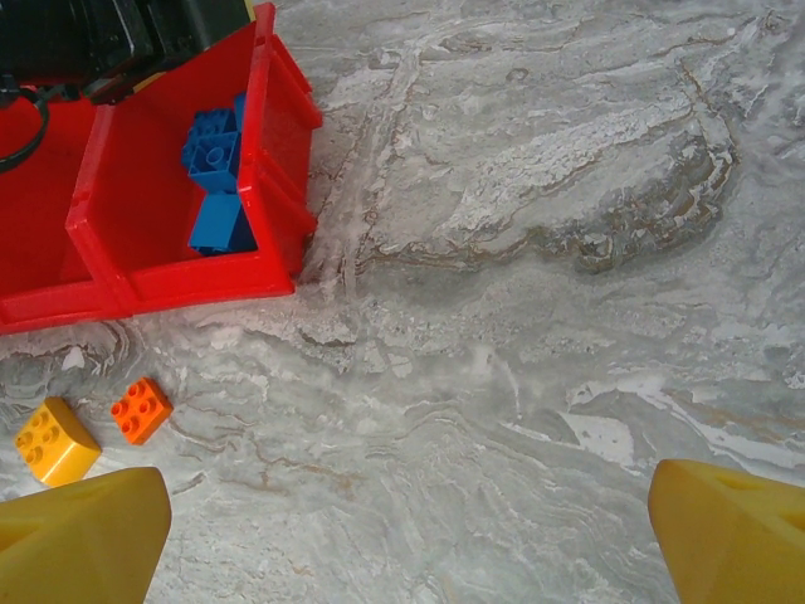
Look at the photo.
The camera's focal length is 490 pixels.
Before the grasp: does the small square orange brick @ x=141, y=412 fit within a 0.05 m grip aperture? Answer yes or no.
Yes

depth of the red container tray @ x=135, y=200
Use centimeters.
Around 32.3 cm

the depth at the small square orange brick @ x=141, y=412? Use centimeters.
Around 31.2 cm

